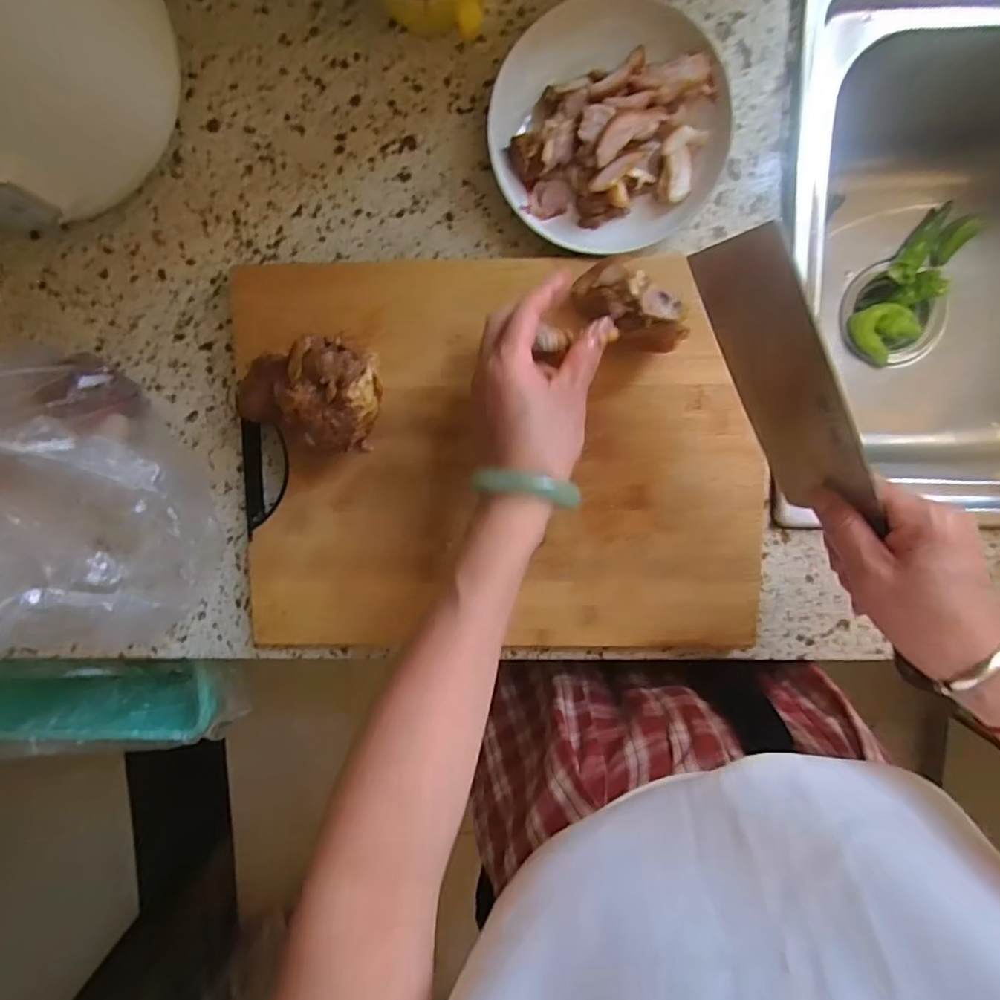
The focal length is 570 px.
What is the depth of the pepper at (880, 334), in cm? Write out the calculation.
Edges: (855, 353), (911, 309)
Actual size ≈ 7.8 cm
Size in pixels = sqrt((911 - 855)^2 + (353 - 309)^2) = 71 px
Depth = focal length * actual size / size in pixels = 570 * 7.8 / 71 = 62.6 cm
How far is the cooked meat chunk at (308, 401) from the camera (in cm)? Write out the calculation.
Edges: (236, 393), (381, 393)
Actual size ≈ 10.1 cm
Size in pixels = 381 - 236 = 145 px
Depth = focal length * actual size / size in pixels = 570 * 10.1 / 145 = 39.7 cm
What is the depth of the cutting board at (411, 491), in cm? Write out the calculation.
Edges: (252, 534), (764, 531)
Actual size ≈ 39.3 cm
Size in pixels = sqrt((764 - 252)^2 + (534 - 531)^2) = 512 px
Depth = focal length * actual size / size in pixels = 570 * 39.3 / 512 = 43.8 cm
